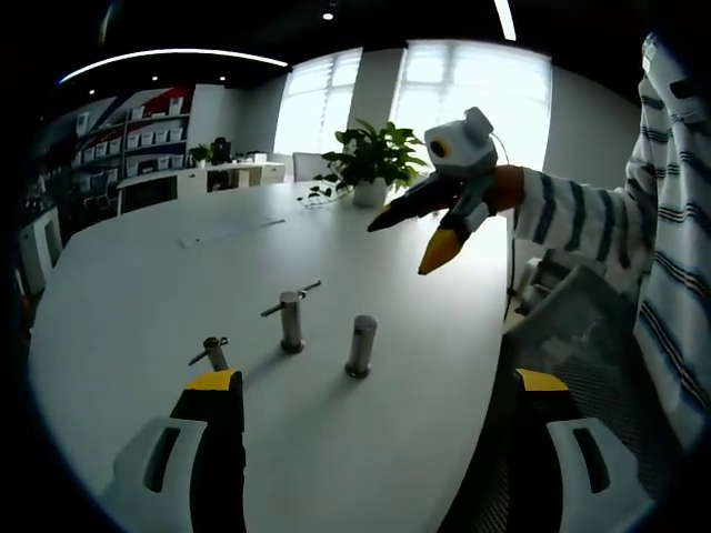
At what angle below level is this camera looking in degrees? 26°.
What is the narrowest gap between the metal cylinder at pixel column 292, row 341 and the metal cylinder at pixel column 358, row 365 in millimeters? 50 mm.
